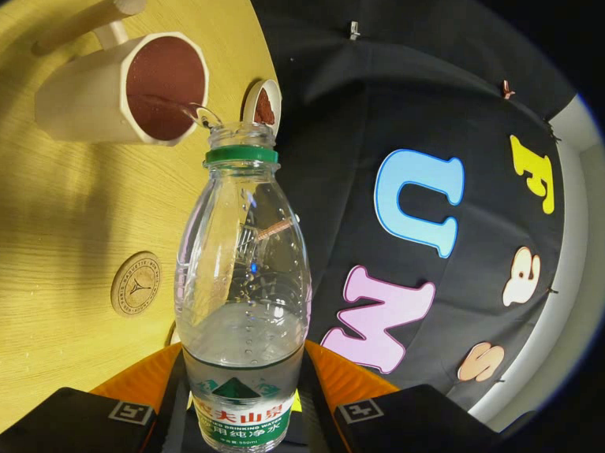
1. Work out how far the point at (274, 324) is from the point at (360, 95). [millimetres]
885 millimetres
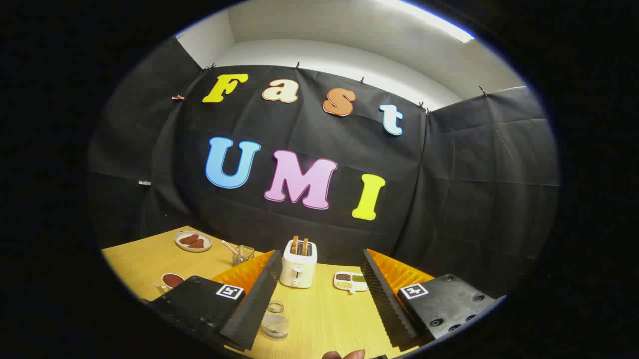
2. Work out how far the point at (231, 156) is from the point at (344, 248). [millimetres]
857 millimetres
